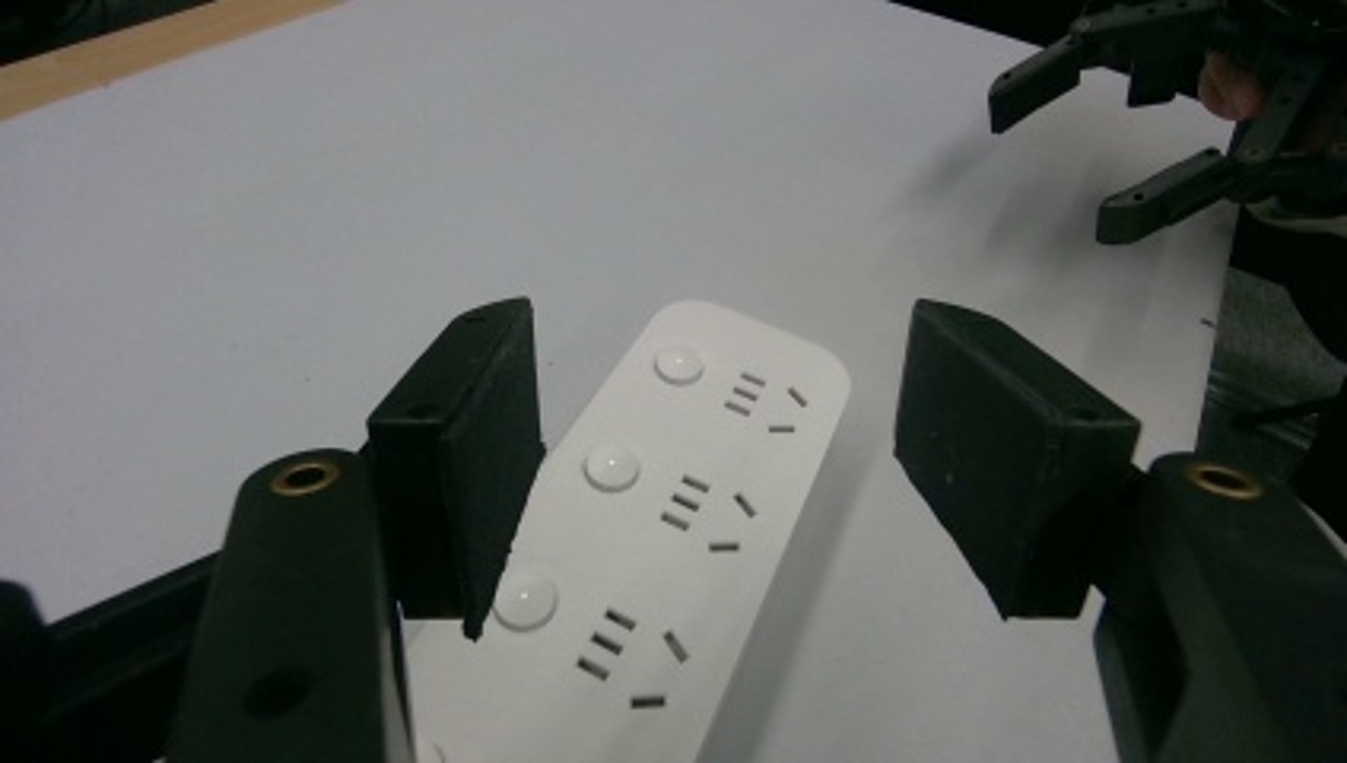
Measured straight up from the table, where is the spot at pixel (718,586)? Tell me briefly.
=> It's 3.1cm up.
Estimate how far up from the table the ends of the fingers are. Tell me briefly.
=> The tips are 10.0cm up.
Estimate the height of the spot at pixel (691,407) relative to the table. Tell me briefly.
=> Its height is 3.1cm.
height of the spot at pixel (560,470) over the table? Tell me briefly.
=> It's 3.1cm up.
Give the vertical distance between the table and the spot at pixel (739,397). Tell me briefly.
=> It's 3.1cm up.
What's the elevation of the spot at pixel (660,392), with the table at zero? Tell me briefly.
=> Its height is 3.1cm.
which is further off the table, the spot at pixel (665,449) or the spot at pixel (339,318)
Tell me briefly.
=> The spot at pixel (665,449) is higher.
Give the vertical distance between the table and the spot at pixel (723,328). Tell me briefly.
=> It's 3.1cm up.
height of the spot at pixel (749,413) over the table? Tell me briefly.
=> Its height is 3.1cm.
